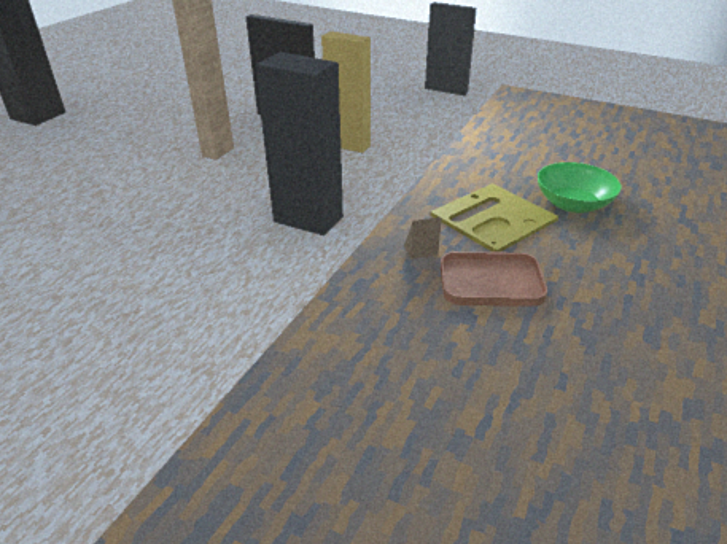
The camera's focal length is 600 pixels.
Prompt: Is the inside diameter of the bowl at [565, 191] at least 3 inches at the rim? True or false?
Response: True

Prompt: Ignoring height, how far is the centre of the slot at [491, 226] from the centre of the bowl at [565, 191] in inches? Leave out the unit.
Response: 8

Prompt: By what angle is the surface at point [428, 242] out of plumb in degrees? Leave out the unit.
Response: 0

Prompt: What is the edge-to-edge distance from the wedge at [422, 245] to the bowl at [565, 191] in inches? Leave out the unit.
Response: 10

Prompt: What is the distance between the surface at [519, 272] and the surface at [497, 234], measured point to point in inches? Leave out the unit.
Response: 4

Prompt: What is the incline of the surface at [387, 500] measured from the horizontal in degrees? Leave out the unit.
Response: 0

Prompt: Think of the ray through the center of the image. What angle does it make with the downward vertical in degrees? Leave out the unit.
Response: 54

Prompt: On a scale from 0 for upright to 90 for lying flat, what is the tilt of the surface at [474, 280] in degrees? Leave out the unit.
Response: 90

